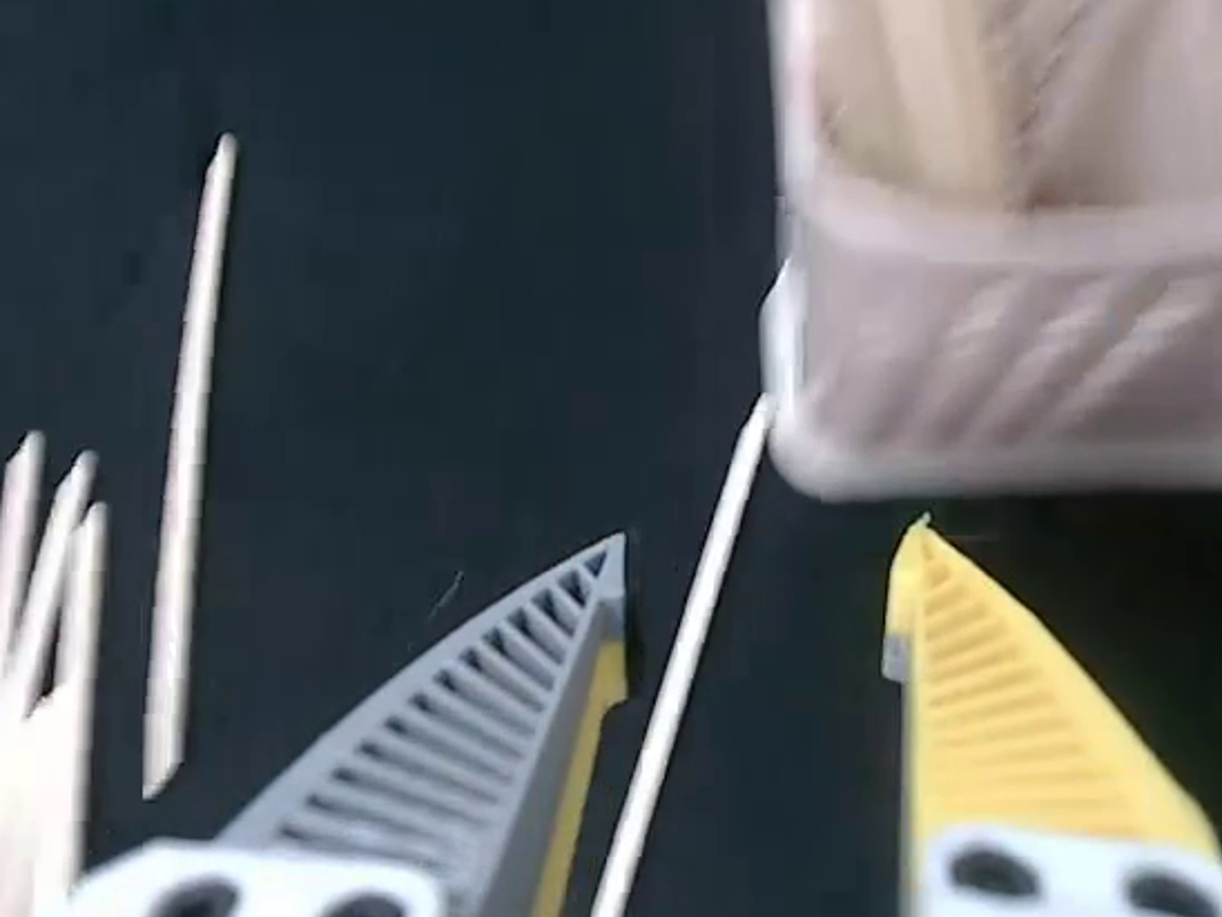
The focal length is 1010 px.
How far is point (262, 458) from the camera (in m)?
0.293
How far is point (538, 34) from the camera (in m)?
0.329
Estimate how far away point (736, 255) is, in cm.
30.1
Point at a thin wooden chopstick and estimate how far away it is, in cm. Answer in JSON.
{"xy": [166, 717], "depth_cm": 27.5}
